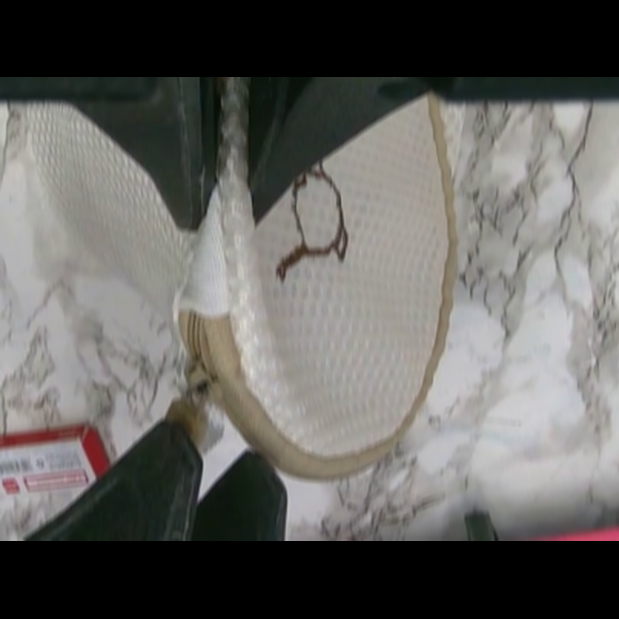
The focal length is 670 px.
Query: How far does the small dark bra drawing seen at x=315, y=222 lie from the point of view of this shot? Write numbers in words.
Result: one hundred seventy-two millimetres
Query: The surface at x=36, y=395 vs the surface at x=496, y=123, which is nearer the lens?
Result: the surface at x=496, y=123
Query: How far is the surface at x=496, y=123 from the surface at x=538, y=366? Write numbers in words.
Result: one hundred twenty-nine millimetres
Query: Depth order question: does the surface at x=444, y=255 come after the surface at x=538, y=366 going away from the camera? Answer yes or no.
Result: no
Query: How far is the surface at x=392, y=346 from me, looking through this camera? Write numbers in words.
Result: two hundred five millimetres
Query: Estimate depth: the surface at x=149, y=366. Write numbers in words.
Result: three hundred seventy-one millimetres
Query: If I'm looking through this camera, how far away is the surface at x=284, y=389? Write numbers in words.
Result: one hundred forty-eight millimetres
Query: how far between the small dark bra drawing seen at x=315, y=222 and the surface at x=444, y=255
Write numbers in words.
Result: seventy-nine millimetres
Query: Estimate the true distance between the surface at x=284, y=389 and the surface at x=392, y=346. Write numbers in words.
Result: sixty-four millimetres
